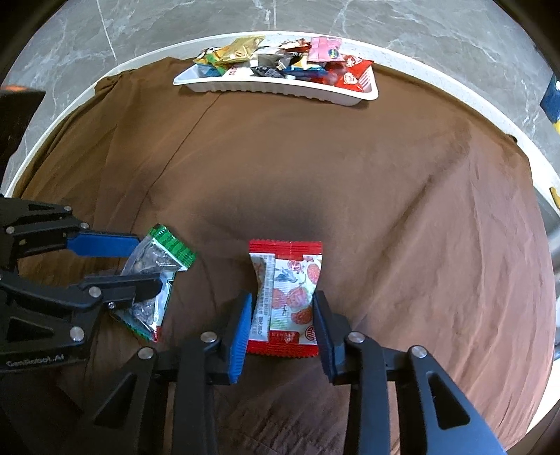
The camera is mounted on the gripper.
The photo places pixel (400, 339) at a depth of 118 millimetres.
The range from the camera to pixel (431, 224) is 149 millimetres.
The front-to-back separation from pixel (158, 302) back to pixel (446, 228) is 23 millimetres.
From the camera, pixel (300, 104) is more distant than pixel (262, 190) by 46 millimetres.
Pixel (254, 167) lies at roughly 175 millimetres from the camera.
